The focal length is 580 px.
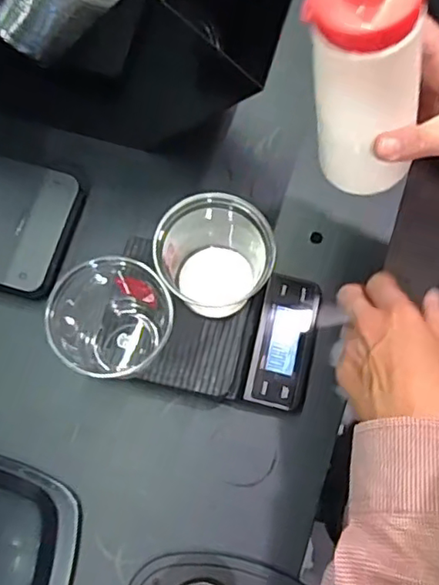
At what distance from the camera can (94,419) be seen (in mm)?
556

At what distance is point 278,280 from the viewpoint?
0.566 m

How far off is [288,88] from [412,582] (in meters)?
0.486

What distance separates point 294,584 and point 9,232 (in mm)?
417

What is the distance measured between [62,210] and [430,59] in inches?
14.17

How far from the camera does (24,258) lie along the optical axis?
57.0cm

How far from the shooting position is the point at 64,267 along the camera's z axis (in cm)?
59.8

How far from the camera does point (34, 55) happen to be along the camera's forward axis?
1.753 ft

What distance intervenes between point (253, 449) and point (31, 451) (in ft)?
0.681

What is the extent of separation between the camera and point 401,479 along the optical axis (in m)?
0.361

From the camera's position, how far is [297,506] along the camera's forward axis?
0.519 metres

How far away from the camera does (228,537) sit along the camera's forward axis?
0.508 meters

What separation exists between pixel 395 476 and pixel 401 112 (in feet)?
0.793

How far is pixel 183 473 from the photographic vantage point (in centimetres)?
53.2

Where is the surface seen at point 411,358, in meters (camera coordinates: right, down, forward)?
(0.140, 0.050, 0.417)

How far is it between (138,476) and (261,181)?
1.063 ft

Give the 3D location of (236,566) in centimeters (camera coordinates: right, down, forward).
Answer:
(1.6, 24.3, 49.7)

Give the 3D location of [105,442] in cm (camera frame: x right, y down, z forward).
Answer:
(-10.6, 14.4, 54.8)
